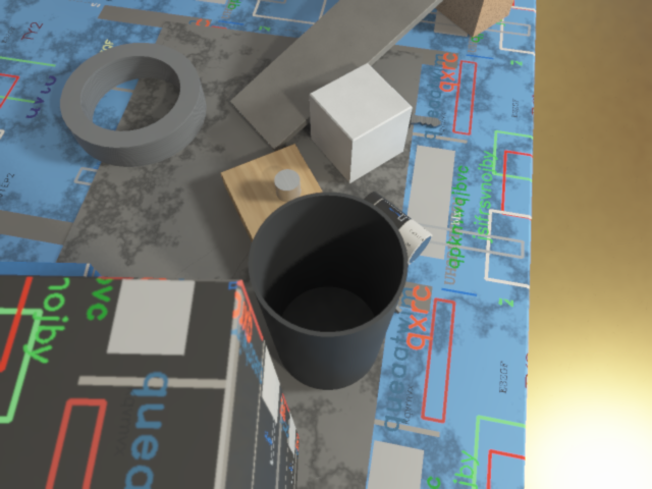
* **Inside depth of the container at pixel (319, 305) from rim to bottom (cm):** 10.9
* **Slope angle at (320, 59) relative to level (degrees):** 19
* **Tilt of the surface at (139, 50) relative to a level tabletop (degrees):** 1
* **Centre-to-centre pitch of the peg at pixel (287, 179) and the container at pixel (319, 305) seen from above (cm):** 10.5
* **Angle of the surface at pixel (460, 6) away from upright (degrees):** 0
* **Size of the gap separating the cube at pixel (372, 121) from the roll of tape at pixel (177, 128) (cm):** 8.8
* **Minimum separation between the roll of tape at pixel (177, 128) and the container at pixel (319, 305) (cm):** 15.3
